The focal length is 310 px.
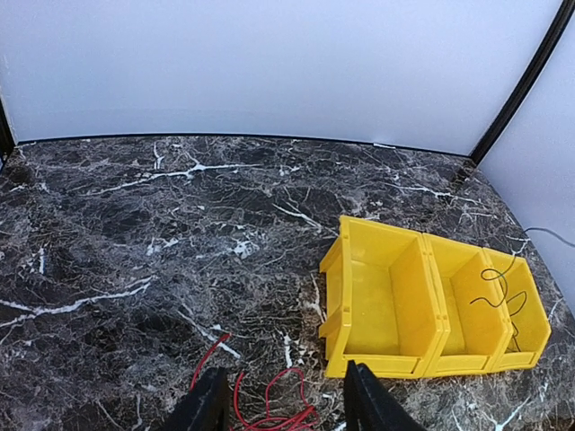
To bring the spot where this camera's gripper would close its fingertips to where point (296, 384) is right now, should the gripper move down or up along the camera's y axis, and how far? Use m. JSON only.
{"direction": "down", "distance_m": 0.124}

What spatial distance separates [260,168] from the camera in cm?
50.6

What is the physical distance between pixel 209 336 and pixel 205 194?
20.9 cm

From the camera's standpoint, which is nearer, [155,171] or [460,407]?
[460,407]

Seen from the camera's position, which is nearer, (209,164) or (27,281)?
(27,281)

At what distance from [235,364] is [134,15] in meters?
0.488

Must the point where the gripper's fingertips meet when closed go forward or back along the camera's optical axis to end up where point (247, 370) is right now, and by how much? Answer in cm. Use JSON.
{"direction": "forward", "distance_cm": 20.1}

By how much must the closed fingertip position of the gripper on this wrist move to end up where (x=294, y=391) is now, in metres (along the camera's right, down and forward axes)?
(0.012, 0.130, 0.197)

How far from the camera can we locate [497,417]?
0.293 meters

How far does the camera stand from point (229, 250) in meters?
0.388

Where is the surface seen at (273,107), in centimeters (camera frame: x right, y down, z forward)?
(-1.2, -20.6, 55.8)

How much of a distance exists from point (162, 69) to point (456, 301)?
23.33 inches

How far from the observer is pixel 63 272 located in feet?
1.000

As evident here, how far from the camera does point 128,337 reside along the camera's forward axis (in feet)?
0.930

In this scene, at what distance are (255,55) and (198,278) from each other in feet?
1.200

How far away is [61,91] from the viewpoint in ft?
1.321

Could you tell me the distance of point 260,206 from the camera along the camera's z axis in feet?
1.476

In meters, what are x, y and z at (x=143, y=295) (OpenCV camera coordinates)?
(-0.154, 0.089, 0.318)

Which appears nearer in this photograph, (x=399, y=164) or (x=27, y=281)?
(x=27, y=281)

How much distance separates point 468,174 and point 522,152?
0.678 ft

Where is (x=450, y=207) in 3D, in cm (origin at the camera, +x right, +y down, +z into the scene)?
(35.3, -1.8, 57.3)

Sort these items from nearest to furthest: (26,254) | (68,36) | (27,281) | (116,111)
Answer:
(27,281) < (26,254) < (68,36) < (116,111)

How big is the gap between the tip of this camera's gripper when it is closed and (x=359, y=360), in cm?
22.7

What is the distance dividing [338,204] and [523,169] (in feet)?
2.052

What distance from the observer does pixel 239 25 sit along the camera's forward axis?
0.418 metres

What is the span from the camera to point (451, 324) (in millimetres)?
381

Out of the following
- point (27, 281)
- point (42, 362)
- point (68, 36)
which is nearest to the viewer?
point (42, 362)
